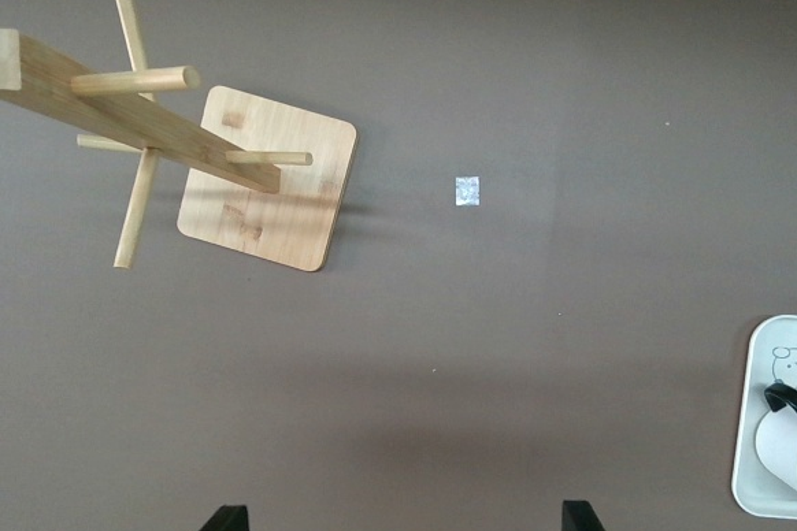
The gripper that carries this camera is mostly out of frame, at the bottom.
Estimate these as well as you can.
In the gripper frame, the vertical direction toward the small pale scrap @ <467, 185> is up.
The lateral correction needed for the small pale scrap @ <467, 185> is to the right.
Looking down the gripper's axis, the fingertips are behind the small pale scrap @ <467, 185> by 40.5 cm.
